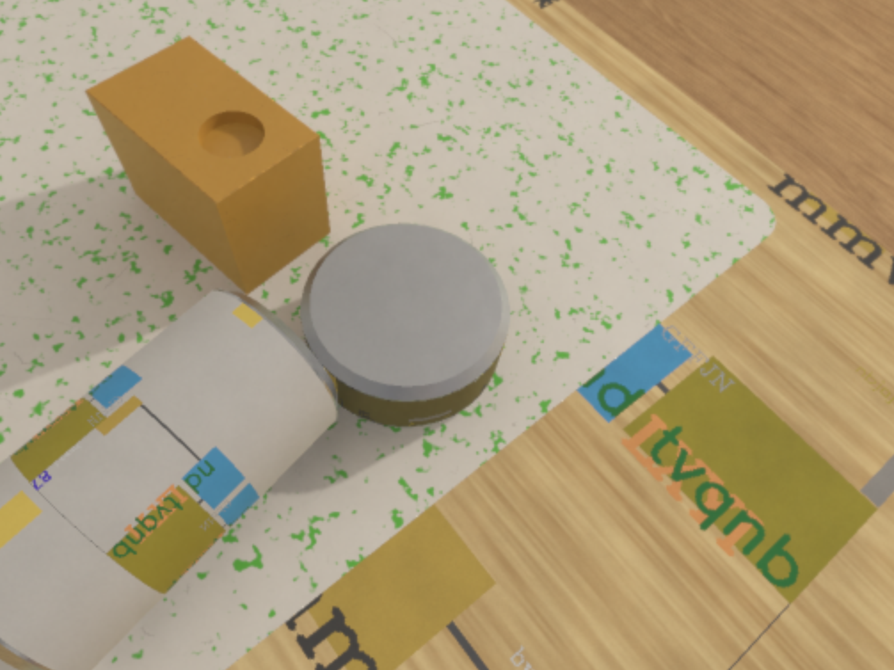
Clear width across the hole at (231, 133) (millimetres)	26
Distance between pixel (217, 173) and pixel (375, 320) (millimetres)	83
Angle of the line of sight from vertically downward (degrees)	31
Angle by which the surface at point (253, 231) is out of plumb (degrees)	0
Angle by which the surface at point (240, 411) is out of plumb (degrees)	54
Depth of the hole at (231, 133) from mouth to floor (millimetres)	6
